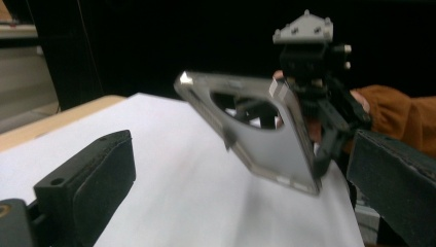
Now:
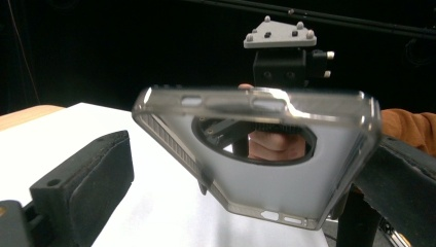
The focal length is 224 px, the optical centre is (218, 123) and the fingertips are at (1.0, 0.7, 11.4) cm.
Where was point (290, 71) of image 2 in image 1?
[309, 63]
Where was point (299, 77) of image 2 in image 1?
[318, 68]
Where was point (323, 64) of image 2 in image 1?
[342, 57]
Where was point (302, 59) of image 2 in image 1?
[321, 52]
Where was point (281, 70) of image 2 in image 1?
[302, 62]
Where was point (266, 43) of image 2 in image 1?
[291, 40]
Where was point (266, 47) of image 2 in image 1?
[291, 43]
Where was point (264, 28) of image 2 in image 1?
[297, 23]
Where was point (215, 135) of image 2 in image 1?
[245, 110]
